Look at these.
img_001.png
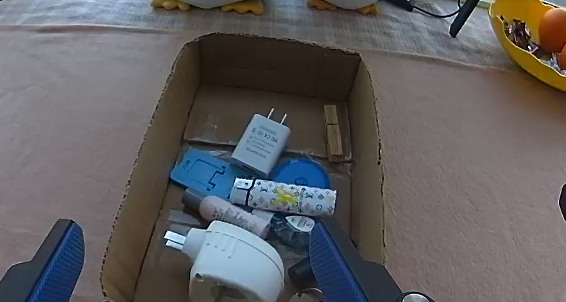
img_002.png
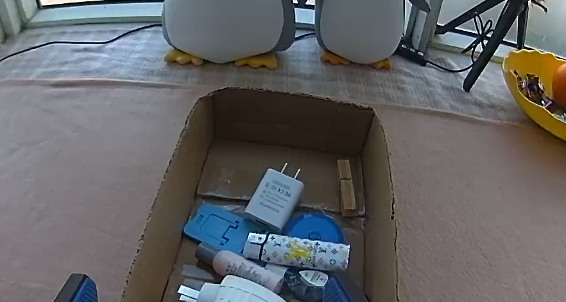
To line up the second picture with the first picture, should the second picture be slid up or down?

Up.

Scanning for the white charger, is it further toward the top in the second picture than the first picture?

No.

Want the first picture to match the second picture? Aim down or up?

Up.

